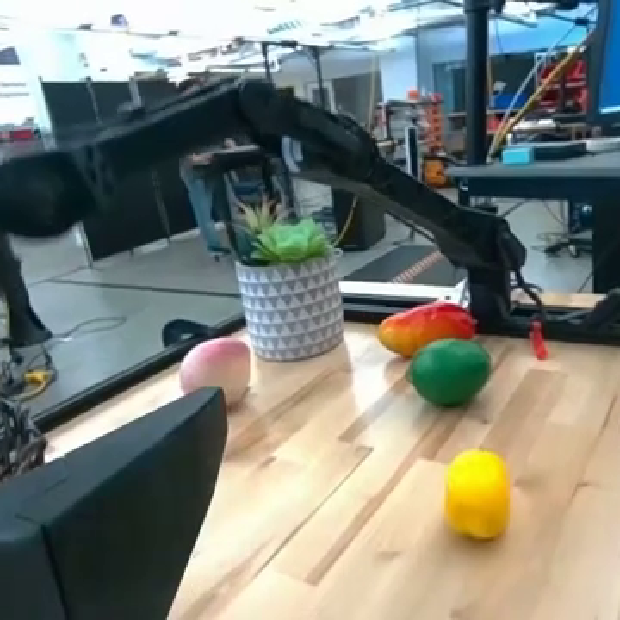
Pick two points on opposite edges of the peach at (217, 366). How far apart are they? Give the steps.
Real size ≈ 7.0 cm
Edge pixels: (187, 355), (250, 378)
Size in the image = √((250 - 187)² + (378 - 355)²) = 67 px
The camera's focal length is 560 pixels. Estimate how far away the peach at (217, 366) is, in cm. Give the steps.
Distance = focal length × real size / size in the image = 560 × 7.0 / 67 = 58.5 cm
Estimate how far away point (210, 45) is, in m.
5.012
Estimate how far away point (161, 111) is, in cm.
43.3
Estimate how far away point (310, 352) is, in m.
0.724
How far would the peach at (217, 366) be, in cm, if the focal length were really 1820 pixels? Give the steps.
Distance = focal length × real size / size in the image = 1820 × 7.0 / 67 = 190.1 cm
